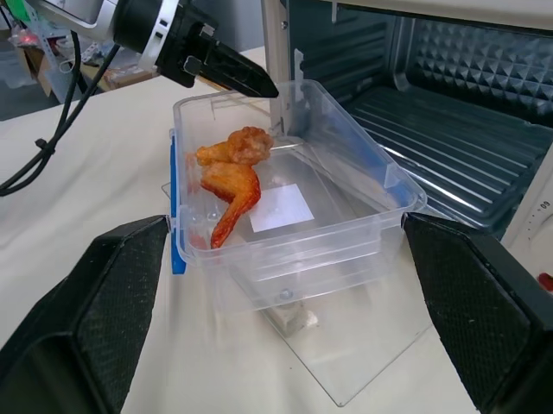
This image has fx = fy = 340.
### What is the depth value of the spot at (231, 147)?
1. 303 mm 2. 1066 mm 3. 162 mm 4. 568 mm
1.

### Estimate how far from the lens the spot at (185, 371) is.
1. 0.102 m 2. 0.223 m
2.

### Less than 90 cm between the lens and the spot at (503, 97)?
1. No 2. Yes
2.

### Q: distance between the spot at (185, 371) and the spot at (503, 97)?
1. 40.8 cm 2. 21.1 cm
1.

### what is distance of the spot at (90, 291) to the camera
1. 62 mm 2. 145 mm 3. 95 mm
1.

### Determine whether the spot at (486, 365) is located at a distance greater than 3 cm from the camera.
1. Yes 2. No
1.

